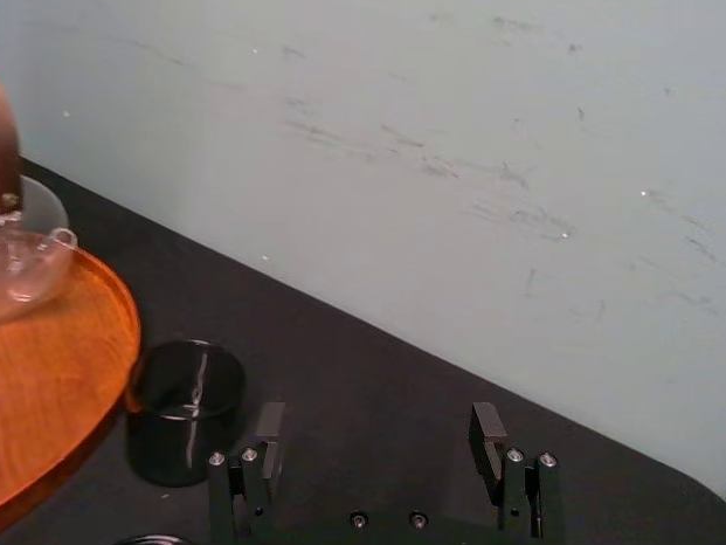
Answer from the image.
Could you tell me how far apart pixel (683,464) and pixel (481,261) really are? Answer in a sentence.
The 3D distance between pixel (683,464) and pixel (481,261) comes to 259 millimeters.
How far from the camera would you say pixel (421,85) is? Answer in a sentence.
The estimated depth of pixel (421,85) from the camera is 376 millimeters.
Which sits closer to the camera, pixel (253,421) or pixel (481,261), in this frame? Answer in a sentence.
Of pixel (253,421) and pixel (481,261), the one in front from the camera's view is pixel (253,421).
Say which is more distant from the camera: pixel (97,105) or pixel (683,464). Answer in a sentence.
Of pixel (97,105) and pixel (683,464), the more remote from the camera is pixel (97,105).
Please identify which of pixel (170,26) and pixel (706,384) is nearest the camera. Answer in a sentence.
From the camera's viewpoint, the closer of pixel (170,26) and pixel (706,384) is pixel (706,384).
Tell me the distance between pixel (97,105) and pixel (170,26). Answer in a sentence.
Measured point to point, pixel (97,105) and pixel (170,26) are 140 millimeters apart.
